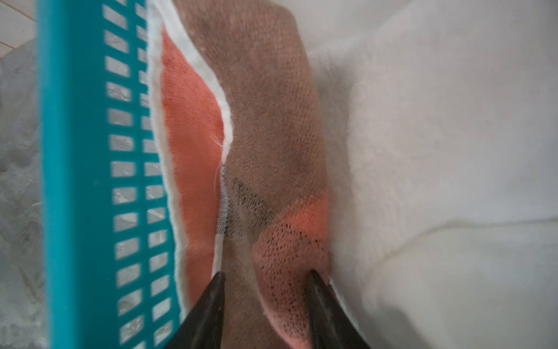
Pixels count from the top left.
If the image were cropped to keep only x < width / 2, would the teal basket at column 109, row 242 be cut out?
No.
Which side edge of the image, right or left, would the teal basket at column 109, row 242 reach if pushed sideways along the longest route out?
Right.
